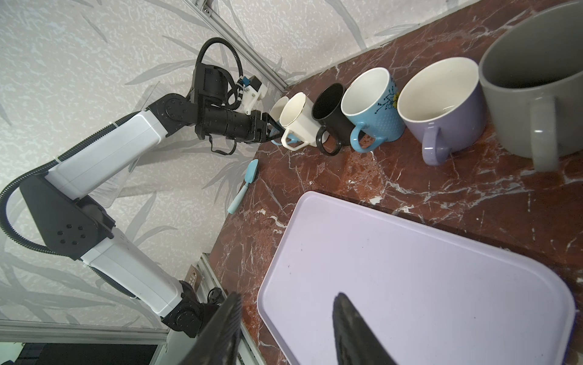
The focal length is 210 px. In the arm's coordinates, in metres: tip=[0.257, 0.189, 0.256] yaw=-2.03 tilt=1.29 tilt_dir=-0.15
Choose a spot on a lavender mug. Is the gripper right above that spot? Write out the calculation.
Lavender mug: pixel (440, 104)
Going straight down, the gripper lands at: (443, 337)
Gap right in the picture: about 0.121 m
Gap up in the picture: about 0.258 m
Picture right, in the arm's axes = (cos(yaw), sin(yaw)) = (cos(-2.03), sin(-2.03)) = (-0.443, -0.896)
Picture up, in the arm's axes = (-sin(yaw), cos(yaw)) = (0.896, -0.443)
Move = gap right * picture right + gap up * picture up = 0.121 * (-0.443, -0.896) + 0.258 * (0.896, -0.443) = (0.178, -0.223) m
New position = tip + move = (0.257, 0.189) + (0.178, -0.223) = (0.435, -0.034) m
Distance to move = sqrt(0.178^2 + (-0.223)^2) = 0.285 m
Lined up (within 0.02 m)? 0.285 >= 0.02, so no
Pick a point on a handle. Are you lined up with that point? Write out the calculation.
Handle: pixel (361, 126)
Going straight down, the gripper lands at: (443, 337)
Gap right in the picture: about 0.021 m, ignoring height (the point only appears left of the landing spot because of the viewpoint)
Gap up in the picture: about 0.253 m
Picture right, in the arm's axes = (cos(yaw), sin(yaw)) = (cos(-2.03), sin(-2.03)) = (-0.443, -0.896)
Picture up, in the arm's axes = (-sin(yaw), cos(yaw)) = (0.896, -0.443)
Move = gap right * picture right + gap up * picture up = 0.021 * (-0.443, -0.896) + 0.253 * (0.896, -0.443) = (0.217, -0.131) m
New position = tip + move = (0.257, 0.189) + (0.217, -0.131) = (0.474, 0.058) m
Distance to move = sqrt(0.217^2 + (-0.131)^2) = 0.253 m
Lined up (within 0.02 m)? 0.253 >= 0.02, so no
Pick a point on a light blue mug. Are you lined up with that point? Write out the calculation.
Light blue mug: pixel (385, 122)
Going straight down, the gripper lands at: (443, 337)
Gap right in the picture: about 0.051 m, ignoring height (the point only appears left of the landing spot because of the viewpoint)
Gap up in the picture: about 0.256 m
Picture right, in the arm's axes = (cos(yaw), sin(yaw)) = (cos(-2.03), sin(-2.03)) = (-0.443, -0.896)
Picture up, in the arm's axes = (-sin(yaw), cos(yaw)) = (0.896, -0.443)
Move = gap right * picture right + gap up * picture up = 0.051 * (-0.443, -0.896) + 0.256 * (0.896, -0.443) = (0.207, -0.159) m
New position = tip + move = (0.257, 0.189) + (0.207, -0.159) = (0.464, 0.030) m
Distance to move = sqrt(0.207^2 + (-0.159)^2) = 0.261 m
Lined up (within 0.02 m)? 0.261 >= 0.02, so no
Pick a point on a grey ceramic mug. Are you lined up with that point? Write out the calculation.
Grey ceramic mug: pixel (521, 93)
Going straight down, the gripper lands at: (443, 337)
Gap right in the picture: about 0.151 m
Gap up in the picture: about 0.141 m
Picture right, in the arm's axes = (cos(yaw), sin(yaw)) = (cos(-2.03), sin(-2.03)) = (-0.443, -0.896)
Picture up, in the arm's axes = (-sin(yaw), cos(yaw)) = (0.896, -0.443)
Move = gap right * picture right + gap up * picture up = 0.151 * (-0.443, -0.896) + 0.141 * (0.896, -0.443) = (0.059, -0.198) m
New position = tip + move = (0.257, 0.189) + (0.059, -0.198) = (0.316, -0.009) m
Distance to move = sqrt(0.059^2 + (-0.198)^2) = 0.207 m
Lined up (within 0.02 m)? 0.207 >= 0.02, so no
